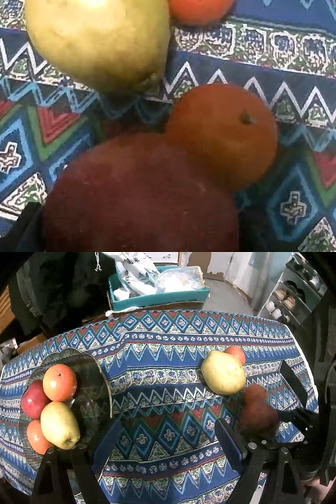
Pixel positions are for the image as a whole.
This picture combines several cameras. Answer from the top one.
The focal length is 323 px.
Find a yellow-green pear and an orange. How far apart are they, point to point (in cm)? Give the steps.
Yellow-green pear: pixel (97, 15), depth ≈ 11.5 cm
Orange: pixel (225, 135), depth ≈ 11.4 cm
Difference across the image ≈ 6.5 cm
Depth difference = 11.5 - 11.4 = 0.1 cm
Total distance = √(difference across the image² + depth difference²) = √(6.5² + 0.1²) = 6.5 cm
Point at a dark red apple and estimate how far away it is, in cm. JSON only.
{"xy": [144, 229], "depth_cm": 8.1}
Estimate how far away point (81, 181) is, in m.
0.094
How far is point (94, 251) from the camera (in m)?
0.083
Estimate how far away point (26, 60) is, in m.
0.169
